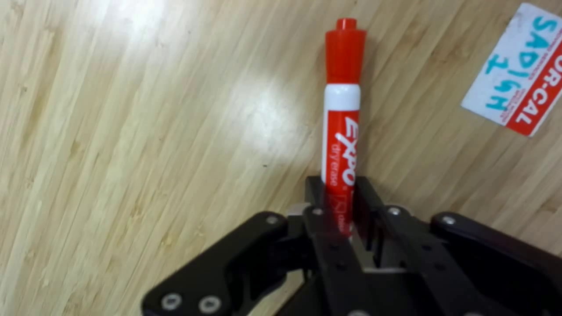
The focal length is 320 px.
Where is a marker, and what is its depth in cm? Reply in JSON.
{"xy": [344, 37], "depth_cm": 13.5}
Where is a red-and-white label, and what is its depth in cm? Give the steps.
Location: (342, 119)
Endpoints: (325, 171), (355, 172)
Size in pixels = sqrt((355 - 325)^2 + (172 - 171)^2) = 30 px
Physical size: about 1.4 cm
Depth = focal length * physical size / size in pixels = 320 * 1.4 / 30 = 14.9 cm
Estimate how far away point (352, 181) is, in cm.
15.3
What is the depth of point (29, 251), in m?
0.20
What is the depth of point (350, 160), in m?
0.15
